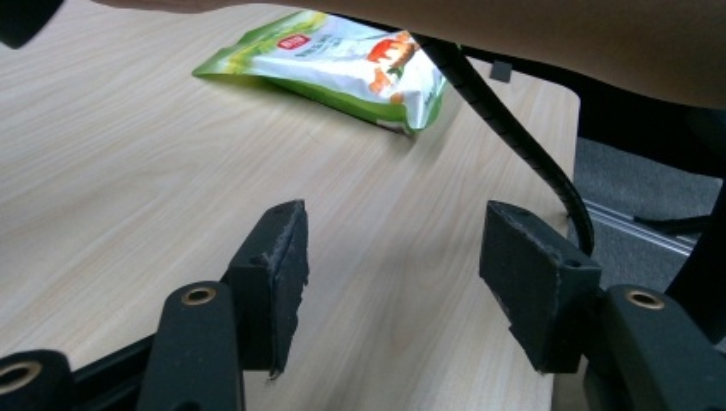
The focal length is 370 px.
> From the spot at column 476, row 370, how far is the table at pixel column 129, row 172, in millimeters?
approx. 227 millimeters
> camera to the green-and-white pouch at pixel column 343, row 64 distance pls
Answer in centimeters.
approx. 29 centimeters
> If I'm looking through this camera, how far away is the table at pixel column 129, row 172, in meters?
approx. 0.23 meters
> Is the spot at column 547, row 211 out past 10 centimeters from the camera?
yep
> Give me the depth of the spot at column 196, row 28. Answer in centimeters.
approx. 38 centimeters
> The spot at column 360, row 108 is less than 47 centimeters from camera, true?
yep
